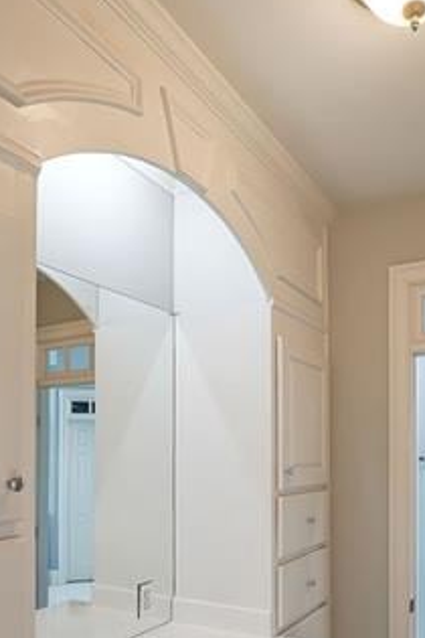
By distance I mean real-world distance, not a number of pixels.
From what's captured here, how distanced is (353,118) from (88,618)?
1.93 m

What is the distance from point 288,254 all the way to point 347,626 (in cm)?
166

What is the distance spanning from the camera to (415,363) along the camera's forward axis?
2.65m

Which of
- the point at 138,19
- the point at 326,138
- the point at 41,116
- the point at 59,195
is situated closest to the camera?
the point at 41,116

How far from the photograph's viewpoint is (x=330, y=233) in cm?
294

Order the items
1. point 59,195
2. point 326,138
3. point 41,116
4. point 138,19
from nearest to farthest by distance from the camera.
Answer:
point 41,116, point 138,19, point 59,195, point 326,138

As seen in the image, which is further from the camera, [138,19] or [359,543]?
[359,543]

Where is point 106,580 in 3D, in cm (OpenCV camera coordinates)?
(-37, 91, 194)

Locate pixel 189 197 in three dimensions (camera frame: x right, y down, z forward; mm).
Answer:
(-82, -427, 2524)

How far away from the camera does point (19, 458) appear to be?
1.12 meters

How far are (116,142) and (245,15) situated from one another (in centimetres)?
56

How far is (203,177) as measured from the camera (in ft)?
6.36

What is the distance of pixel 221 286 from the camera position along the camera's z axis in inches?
94.1

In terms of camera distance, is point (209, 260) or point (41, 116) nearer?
point (41, 116)

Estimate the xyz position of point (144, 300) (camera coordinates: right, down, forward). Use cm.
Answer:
(-25, -3, 233)

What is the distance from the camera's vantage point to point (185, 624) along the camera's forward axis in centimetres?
216

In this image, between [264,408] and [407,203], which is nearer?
[264,408]

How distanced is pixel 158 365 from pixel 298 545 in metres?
0.91

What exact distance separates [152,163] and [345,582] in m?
1.95

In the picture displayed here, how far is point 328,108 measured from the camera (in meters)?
2.23

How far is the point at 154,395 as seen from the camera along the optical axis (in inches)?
92.3

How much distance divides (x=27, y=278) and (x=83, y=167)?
98 centimetres

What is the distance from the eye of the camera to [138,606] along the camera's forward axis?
6.72 ft
